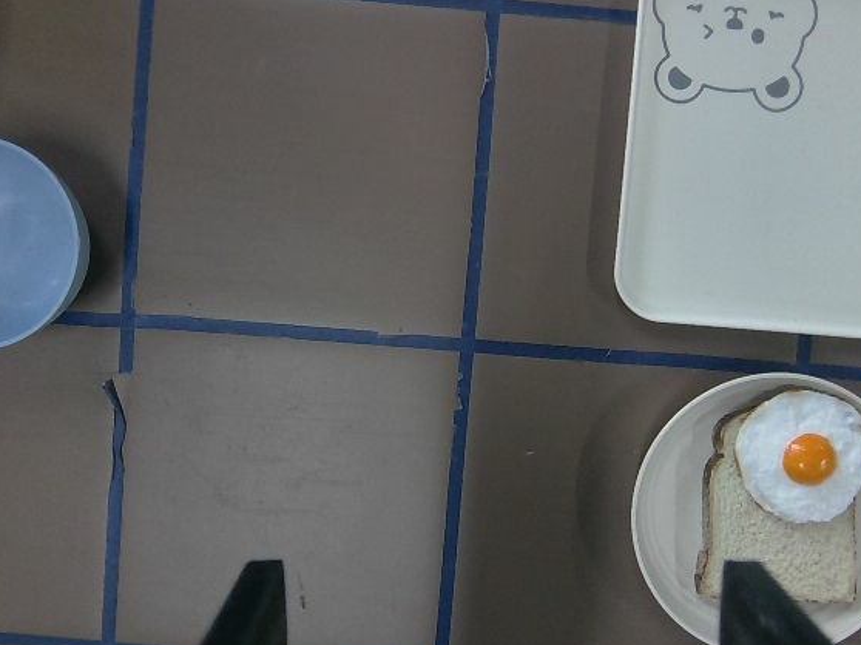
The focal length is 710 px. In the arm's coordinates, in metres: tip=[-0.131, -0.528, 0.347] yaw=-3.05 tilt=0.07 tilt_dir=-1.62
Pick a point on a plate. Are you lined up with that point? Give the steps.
Plate: at (665, 511)
Where the gripper would land: (455, 385)
Error right in the image ≈ 0.147 m
Error up in the image ≈ -0.090 m
Image right, in the arm's axes = (cos(yaw), sin(yaw)) = (cos(-3.05), sin(-3.05)) = (-0.996, -0.091)
Image up, in the arm's axes = (-sin(yaw), cos(yaw)) = (0.091, -0.996)
Move = error right × image right + error up × image up = 0.147 × (-0.996, -0.091) + (-0.090) × (0.091, -0.996) = (-0.155, 0.076) m
Goal = tip + move = (-0.131, -0.528) + (-0.155, 0.076) = (-0.286, -0.452) m
Length of the move = √((-0.155)² + 0.076²) = 0.173 m
Lined up (within 0.02 m)? 0.173 ≥ 0.02, so no
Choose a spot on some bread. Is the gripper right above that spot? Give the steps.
Bread: at (810, 557)
Where the gripper would land: (455, 385)
Error right in the image ≈ 0.243 m
Error up in the image ≈ -0.120 m
Image right, in the arm's axes = (cos(yaw), sin(yaw)) = (cos(-3.05), sin(-3.05)) = (-0.996, -0.091)
Image up, in the arm's axes = (-sin(yaw), cos(yaw)) = (0.091, -0.996)
Move = error right × image right + error up × image up = 0.243 × (-0.996, -0.091) + (-0.120) × (0.091, -0.996) = (-0.253, 0.097) m
Goal = tip + move = (-0.131, -0.528) + (-0.253, 0.097) = (-0.384, -0.431) m
Length of the move = √((-0.253)² + 0.097²) = 0.271 m
Lined up (within 0.02 m)? 0.271 ≥ 0.02, so no
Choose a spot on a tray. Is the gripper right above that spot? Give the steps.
Tray: at (775, 204)
Where the gripper would land: (455, 385)
Error right in the image ≈ 0.226 m
Error up in the image ≈ 0.126 m
Image right, in the arm's axes = (cos(yaw), sin(yaw)) = (cos(-3.05), sin(-3.05)) = (-0.996, -0.091)
Image up, in the arm's axes = (-sin(yaw), cos(yaw)) = (0.091, -0.996)
Move = error right × image right + error up × image up = 0.226 × (-0.996, -0.091) + 0.126 × (0.091, -0.996) = (-0.214, -0.146) m
Goal = tip + move = (-0.131, -0.528) + (-0.214, -0.146) = (-0.345, -0.674) m
Length of the move = √((-0.214)² + (-0.146)²) = 0.259 m
Lined up (within 0.02 m)? 0.259 ≥ 0.02, so no
